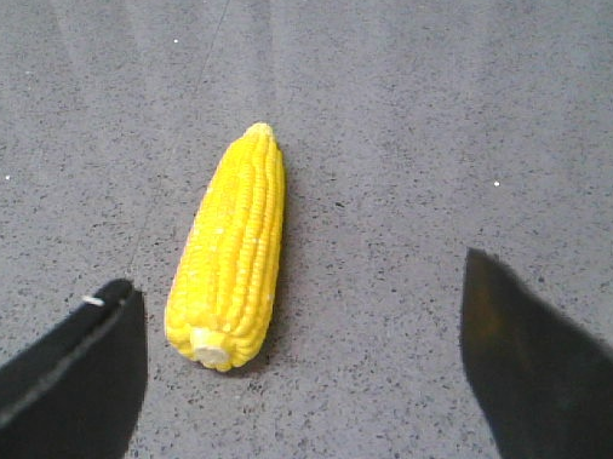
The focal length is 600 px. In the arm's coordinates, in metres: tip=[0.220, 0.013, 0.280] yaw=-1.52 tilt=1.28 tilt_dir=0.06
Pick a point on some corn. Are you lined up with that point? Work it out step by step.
Corn: at (222, 292)
Spot straight below the gripper: below the image
Offset right in the image ≈ -0.047 m
Offset up in the image ≈ 0.108 m
Image right, in the arm's axes = (cos(yaw), sin(yaw)) = (cos(-1.52), sin(-1.52)) = (0.051, -0.999)
Image up, in the arm's axes = (-sin(yaw), cos(yaw)) = (0.999, 0.051)
Move = offset right × image right + offset up × image up = -0.047 × (0.051, -0.999) + 0.108 × (0.999, 0.051) = (0.105, 0.052) m
New position = tip + move = (0.220, 0.013) + (0.105, 0.052) = (0.325, 0.065) m
Distance to move = √(0.105² + 0.052²) = 0.117 m
Lined up (within 0.02 m)? 0.117 ≥ 0.02, so no
